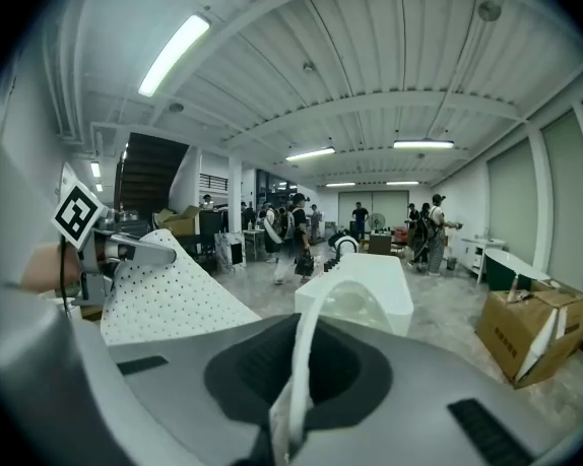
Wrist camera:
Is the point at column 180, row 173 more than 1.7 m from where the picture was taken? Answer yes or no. Yes.
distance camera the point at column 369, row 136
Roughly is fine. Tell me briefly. 2.8 m.
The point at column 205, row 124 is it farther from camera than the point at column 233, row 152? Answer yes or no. No.
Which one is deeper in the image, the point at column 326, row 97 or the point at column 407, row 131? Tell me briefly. Looks like the point at column 407, row 131.
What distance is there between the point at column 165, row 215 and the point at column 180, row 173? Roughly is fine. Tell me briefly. Approximately 1.7 m.
